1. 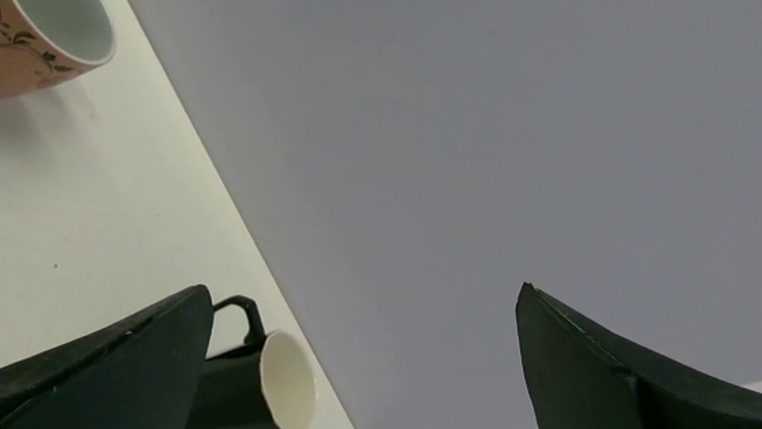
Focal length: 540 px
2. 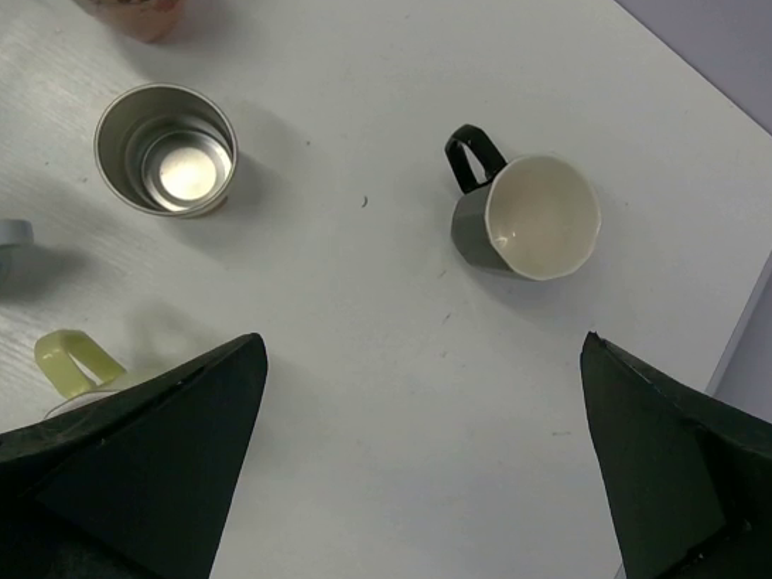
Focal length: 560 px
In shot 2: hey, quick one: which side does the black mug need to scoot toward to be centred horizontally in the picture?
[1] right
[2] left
[2]

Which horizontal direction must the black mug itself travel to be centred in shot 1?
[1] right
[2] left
[1]

